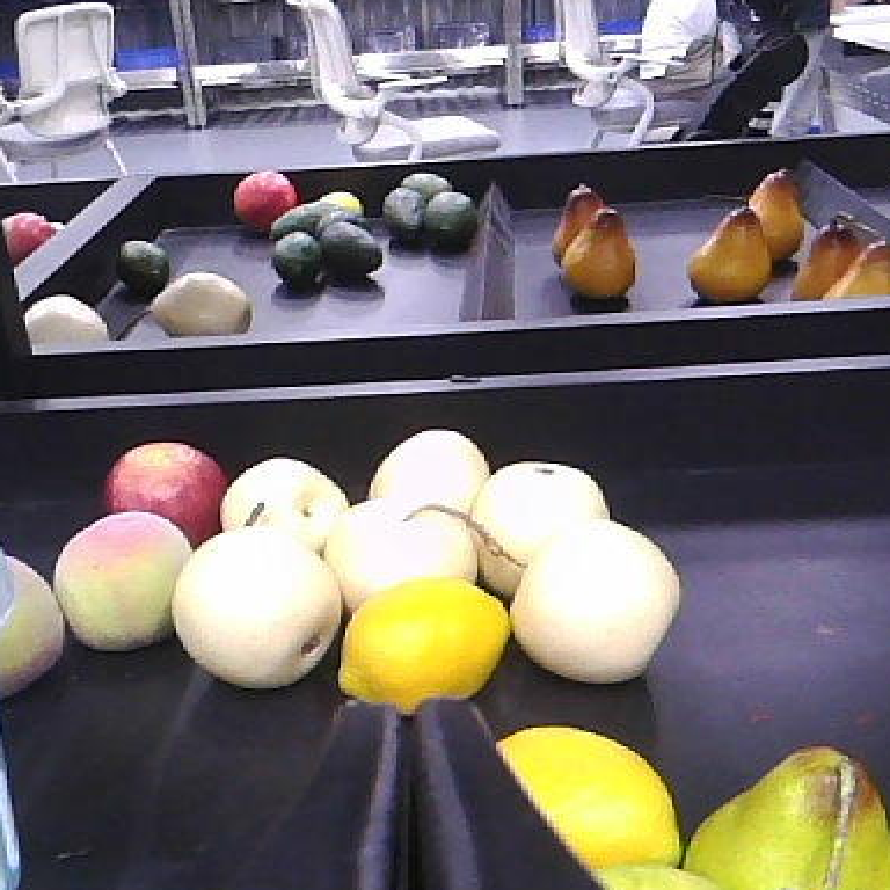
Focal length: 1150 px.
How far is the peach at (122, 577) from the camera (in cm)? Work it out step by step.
True span ≈ 7.7 cm
Opposite edges: (122, 513), (122, 650)
Span in pixels = 650 - 513 = 137 px
Distance from the camera = focal length * true span / span in pixels = 1150 * 7.7 / 137 = 64.6 cm
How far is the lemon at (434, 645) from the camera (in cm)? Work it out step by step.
True span ≈ 7.5 cm
Opposite edges: (350, 621), (496, 664)
Span in pixels = sqrt((496 - 350)^2 + (664 - 621)^2) = 152 px
Distance from the camera = focal length * true span / span in pixels = 1150 * 7.5 / 152 = 56.7 cm
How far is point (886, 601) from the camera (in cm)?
63.6
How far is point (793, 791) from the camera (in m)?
0.392
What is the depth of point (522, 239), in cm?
139.6
